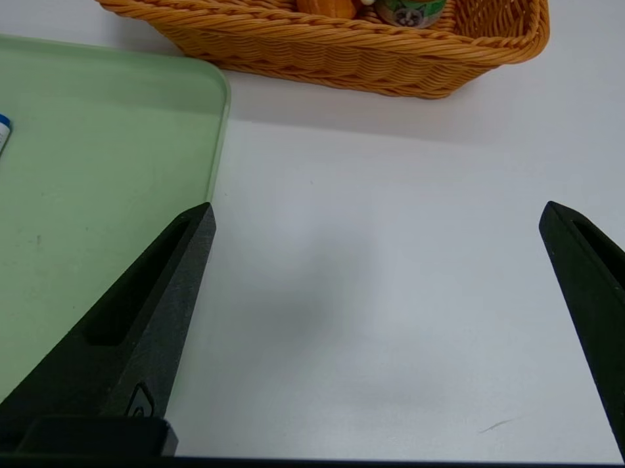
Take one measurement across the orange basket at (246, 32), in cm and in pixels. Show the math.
Real span ~ 26.1 cm
Opposite edges: (178, 46), (544, 46)
Span in the image = 544 - 178 = 366 px
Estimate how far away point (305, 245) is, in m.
0.299
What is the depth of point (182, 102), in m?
0.328
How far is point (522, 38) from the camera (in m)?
0.270
